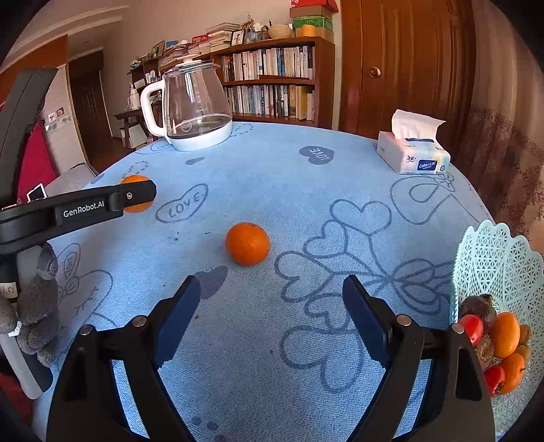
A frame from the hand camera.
Out of the point at column 180, row 274 and the tissue box at column 412, row 152, the one further from the camera is the tissue box at column 412, row 152.
Of the two, the point at column 215, row 365 and the point at column 261, row 86, the one nearest the camera is the point at column 215, row 365.
Seen from the camera, the point at column 290, row 83 lies at a depth of 1026 mm.
Looking through the camera, the point at column 428, row 157 is about 271 mm away.
The z-distance from the camera to the point at column 357, row 68 is 906 mm.
Looking through the camera, the point at column 317, row 336 is about 131 mm away.
As the crow flies, the tissue box at column 412, row 152 to the point at column 215, row 365 is 377 mm.
